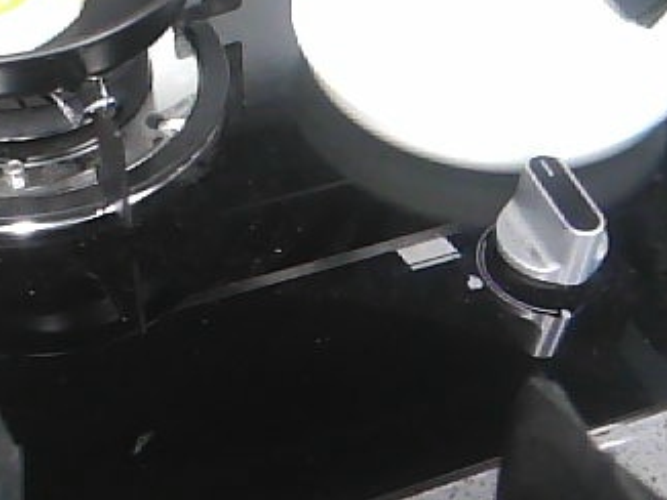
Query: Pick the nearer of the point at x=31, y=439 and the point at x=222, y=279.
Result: point at x=31, y=439
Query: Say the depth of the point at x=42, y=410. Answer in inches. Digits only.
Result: 13.2
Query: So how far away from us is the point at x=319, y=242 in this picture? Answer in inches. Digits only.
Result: 15.5
